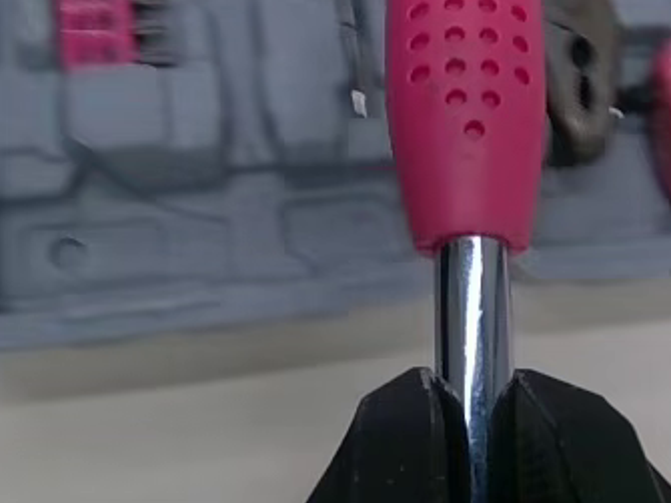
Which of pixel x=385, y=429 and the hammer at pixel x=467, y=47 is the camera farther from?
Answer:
The hammer at pixel x=467, y=47 is further away.
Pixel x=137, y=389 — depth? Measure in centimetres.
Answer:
Maybe 18.5 centimetres.
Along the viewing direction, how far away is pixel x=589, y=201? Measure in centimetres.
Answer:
Roughly 19.8 centimetres from the viewpoint.
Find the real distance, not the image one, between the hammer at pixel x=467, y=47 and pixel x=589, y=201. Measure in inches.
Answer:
I get 4.2 inches.
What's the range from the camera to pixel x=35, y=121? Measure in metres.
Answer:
I'd estimate 0.193 metres.
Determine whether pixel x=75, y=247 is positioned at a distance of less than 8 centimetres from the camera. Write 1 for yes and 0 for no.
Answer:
0
